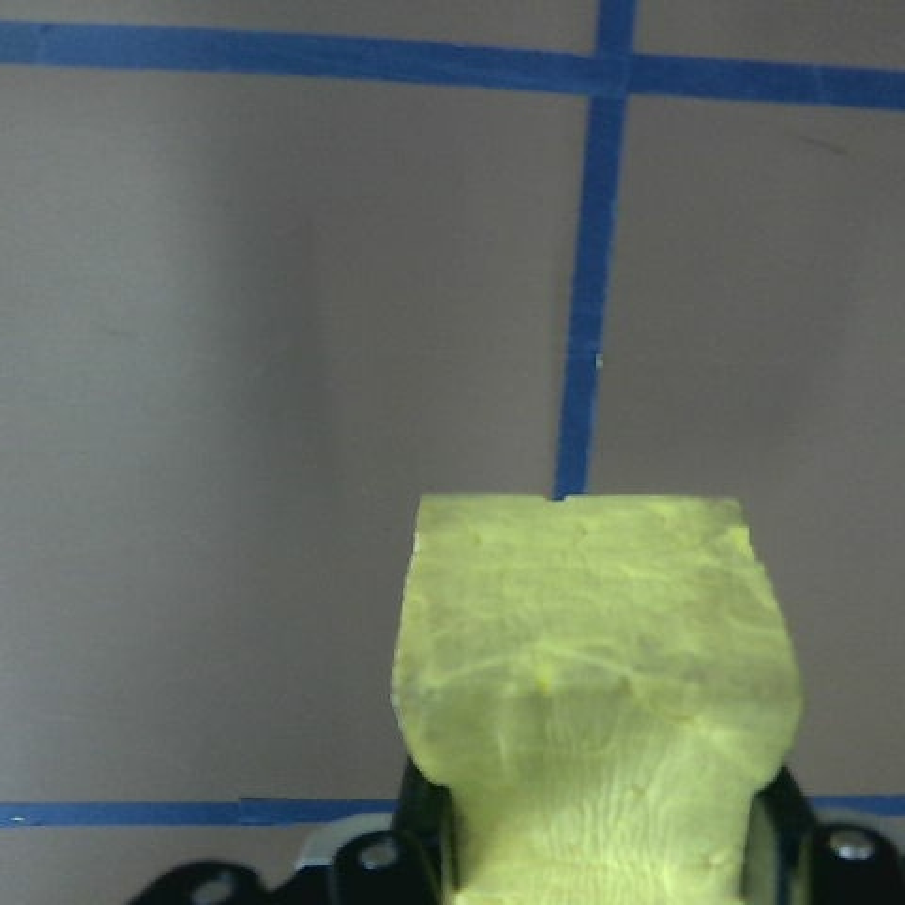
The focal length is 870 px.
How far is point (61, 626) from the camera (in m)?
0.269
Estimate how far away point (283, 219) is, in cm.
23.2
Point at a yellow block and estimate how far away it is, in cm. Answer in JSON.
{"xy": [589, 679], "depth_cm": 12.4}
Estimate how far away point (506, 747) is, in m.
0.126
